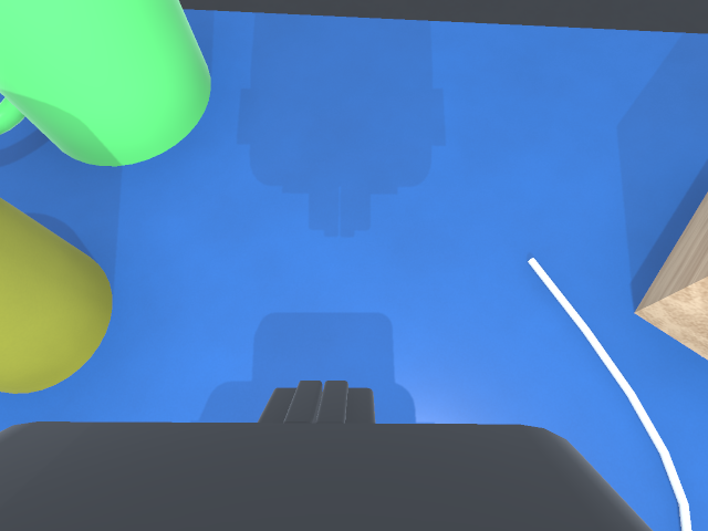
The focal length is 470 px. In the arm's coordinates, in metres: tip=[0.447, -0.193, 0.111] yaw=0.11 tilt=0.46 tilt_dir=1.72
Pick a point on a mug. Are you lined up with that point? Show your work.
Mug: at (102, 75)
Spot straight below the gripper: (339, 418)
Gap right in the image ~ -0.092 m
Gap up in the image ~ 0.125 m
Image right, in the arm's axes = (cos(yaw), sin(yaw)) = (cos(0.11), sin(0.11)) = (0.994, 0.110)
Image up, in the arm's axes = (-sin(yaw), cos(yaw)) = (-0.110, 0.994)
Move = gap right * image right + gap up * image up = -0.092 * (0.994, 0.110) + 0.125 * (-0.110, 0.994) = (-0.105, 0.114) m
Goal = tip + move = (0.447, -0.193) + (-0.105, 0.114) = (0.342, -0.079) m
Distance to move = sqrt((-0.105)**2 + 0.114**2) = 0.155 m
Lined up (within 0.02 m)? 0.155 >= 0.02, so no
